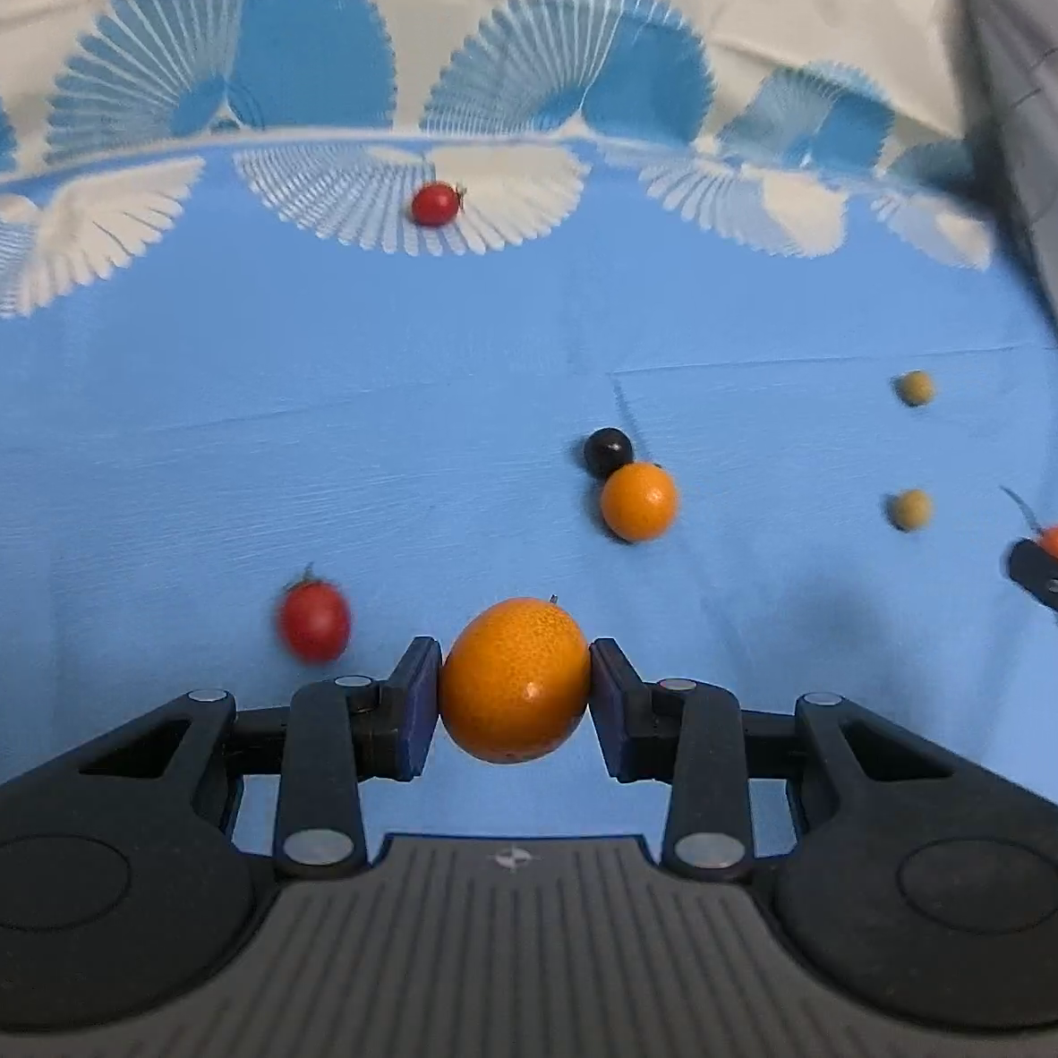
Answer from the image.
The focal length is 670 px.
If a tool must reach the red fruit at <315, 623> from the side facing the small orange fruit at <638, 494>, is that right or left, from the camera's view? Format: JSON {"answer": "right"}
In the camera's image, would moving the small orange fruit at <638, 494> straight to the right head it toward the red fruit at <315, 623>? Format: JSON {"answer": "no"}
